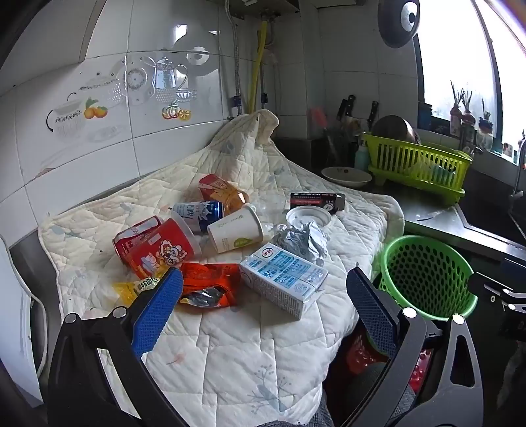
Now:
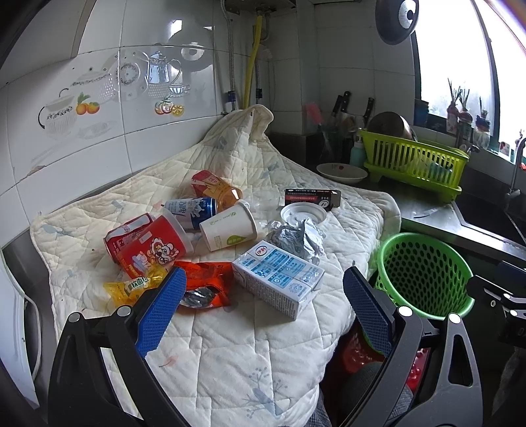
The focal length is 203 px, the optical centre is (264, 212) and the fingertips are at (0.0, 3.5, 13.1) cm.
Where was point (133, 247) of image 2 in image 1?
[142, 249]
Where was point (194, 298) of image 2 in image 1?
[202, 298]
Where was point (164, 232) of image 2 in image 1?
[173, 234]
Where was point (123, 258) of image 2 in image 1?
[132, 259]
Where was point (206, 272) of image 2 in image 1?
[214, 273]
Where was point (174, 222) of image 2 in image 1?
[182, 225]
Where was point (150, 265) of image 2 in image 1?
[158, 266]
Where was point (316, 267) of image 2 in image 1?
[320, 269]
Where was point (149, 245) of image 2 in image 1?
[158, 246]
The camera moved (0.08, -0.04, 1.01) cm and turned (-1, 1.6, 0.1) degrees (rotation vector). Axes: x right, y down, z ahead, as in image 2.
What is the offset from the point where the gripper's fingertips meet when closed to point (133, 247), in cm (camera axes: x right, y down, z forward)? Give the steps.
Same point in image 1: (142, 249)
Lens distortion: too large to triangulate
Estimated depth ≈ 25.8 cm
Right of the camera ≈ -19.9 cm
Down from the camera ≈ 5.4 cm
From the fingertips = (right, down, depth) - fingertips = (-19.9, 5.4, 25.8) - (0.0, 3.5, 13.1) = (-19.9, 1.9, 12.7) cm
Between the fingers? no
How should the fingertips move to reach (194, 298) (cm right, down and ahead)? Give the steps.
Same point in image 1: (202, 298)
Lens distortion: too large to triangulate
Estimated depth ≈ 23.0 cm
Right of the camera ≈ -8.9 cm
Down from the camera ≈ 10.9 cm
From the fingertips = (right, down, depth) - fingertips = (-8.9, 10.9, 23.0) - (0.0, 3.5, 13.1) = (-8.9, 7.4, 9.9) cm
Between the fingers? no
